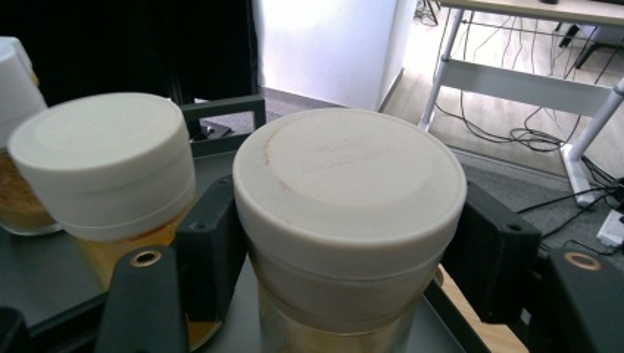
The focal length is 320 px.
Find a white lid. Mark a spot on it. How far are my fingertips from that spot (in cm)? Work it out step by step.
Where the fingertips would meet: at (336, 195), depth: about 11.2 cm
White lid: at (349, 180), depth: about 7.4 cm
Forward = object depth - fingertip depth = 7.4 - 11.2 = -3.8 cm
Right of the fingertips: about 0.0 cm
Down from the fingertips: about -0.6 cm
Distance = sqrt(forward^2 + right^2 + down^2) = sqrt((-3.8)^2 + 0.0^2 + (-0.6)^2) = 3.8 cm
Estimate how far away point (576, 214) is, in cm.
134.5
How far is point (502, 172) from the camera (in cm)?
154.5
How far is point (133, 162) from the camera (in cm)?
10.0
